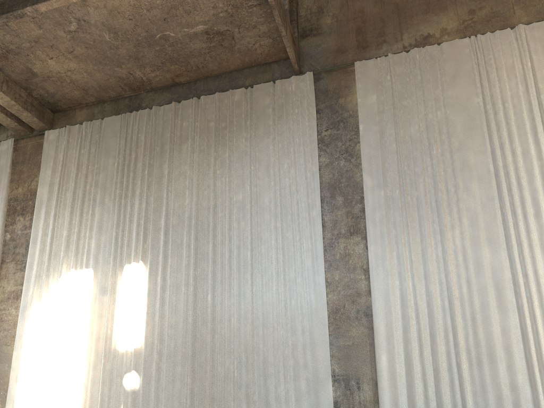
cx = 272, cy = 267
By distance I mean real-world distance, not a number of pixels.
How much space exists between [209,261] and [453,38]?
7382 mm

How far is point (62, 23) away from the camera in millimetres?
10375

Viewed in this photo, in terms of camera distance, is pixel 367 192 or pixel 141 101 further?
pixel 141 101

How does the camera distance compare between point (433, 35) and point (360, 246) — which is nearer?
point (360, 246)

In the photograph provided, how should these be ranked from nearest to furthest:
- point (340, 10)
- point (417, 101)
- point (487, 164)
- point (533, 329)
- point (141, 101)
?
point (533, 329)
point (487, 164)
point (417, 101)
point (340, 10)
point (141, 101)

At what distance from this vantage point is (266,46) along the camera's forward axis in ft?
36.6

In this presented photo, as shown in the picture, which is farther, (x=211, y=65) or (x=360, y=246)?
(x=211, y=65)

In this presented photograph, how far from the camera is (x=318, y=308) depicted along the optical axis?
9.45 m

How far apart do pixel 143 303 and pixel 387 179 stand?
6058 millimetres

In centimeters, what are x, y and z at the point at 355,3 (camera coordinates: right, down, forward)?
(203, -644, 1143)

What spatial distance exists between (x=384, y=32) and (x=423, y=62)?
1438 mm

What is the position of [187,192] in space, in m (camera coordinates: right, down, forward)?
(-2.02, -1.79, 11.15)

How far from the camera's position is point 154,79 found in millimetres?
12176

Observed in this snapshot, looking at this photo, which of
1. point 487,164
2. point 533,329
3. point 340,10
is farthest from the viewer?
point 340,10

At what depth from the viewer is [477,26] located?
10.3 metres

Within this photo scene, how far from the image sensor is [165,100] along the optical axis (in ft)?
40.6

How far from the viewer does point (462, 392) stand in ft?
27.0

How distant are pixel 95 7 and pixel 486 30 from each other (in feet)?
27.8

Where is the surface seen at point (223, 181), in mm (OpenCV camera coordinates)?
(-1124, -1992, 10919)

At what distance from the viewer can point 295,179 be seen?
10.4 meters

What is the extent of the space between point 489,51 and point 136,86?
8.60 metres

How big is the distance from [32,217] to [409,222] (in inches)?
386

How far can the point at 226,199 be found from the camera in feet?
35.4
